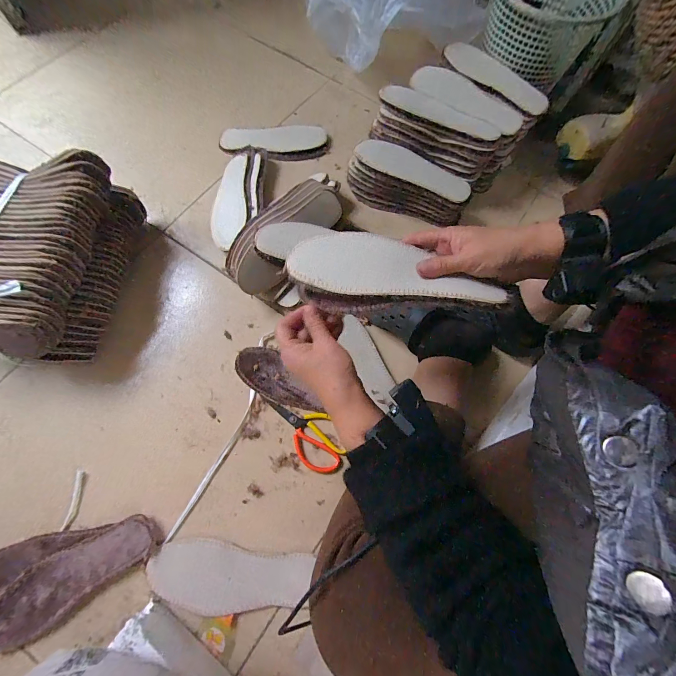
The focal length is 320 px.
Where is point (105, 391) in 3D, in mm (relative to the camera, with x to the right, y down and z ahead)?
(-416, 96, 566)

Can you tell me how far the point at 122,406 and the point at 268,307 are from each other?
1.016 ft

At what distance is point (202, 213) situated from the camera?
674mm

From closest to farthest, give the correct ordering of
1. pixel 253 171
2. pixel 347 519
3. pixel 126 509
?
pixel 347 519, pixel 126 509, pixel 253 171

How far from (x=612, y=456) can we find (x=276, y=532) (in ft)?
1.668

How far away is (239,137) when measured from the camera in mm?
739

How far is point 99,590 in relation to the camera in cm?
47.1

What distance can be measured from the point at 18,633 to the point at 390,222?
0.911 metres

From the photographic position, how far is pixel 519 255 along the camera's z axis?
31.8 cm

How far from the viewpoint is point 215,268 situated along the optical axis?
63.4 cm

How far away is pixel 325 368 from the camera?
0.333 metres

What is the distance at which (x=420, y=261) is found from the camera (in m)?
0.345

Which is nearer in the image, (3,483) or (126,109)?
(3,483)

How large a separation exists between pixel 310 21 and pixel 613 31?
71.7 centimetres

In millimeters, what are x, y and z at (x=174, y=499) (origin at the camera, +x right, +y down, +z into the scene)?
(-261, 257, 505)

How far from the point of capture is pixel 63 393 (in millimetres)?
564

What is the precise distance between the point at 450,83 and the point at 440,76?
0.028 metres

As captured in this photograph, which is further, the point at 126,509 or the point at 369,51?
the point at 369,51

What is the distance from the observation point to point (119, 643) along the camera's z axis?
39.5cm

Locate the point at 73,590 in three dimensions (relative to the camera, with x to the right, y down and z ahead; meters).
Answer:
(-0.384, 0.366, 0.459)

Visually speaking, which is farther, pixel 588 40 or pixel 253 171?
pixel 588 40

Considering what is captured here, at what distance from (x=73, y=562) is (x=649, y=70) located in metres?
1.208

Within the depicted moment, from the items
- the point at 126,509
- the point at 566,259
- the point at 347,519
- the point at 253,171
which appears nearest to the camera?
the point at 566,259
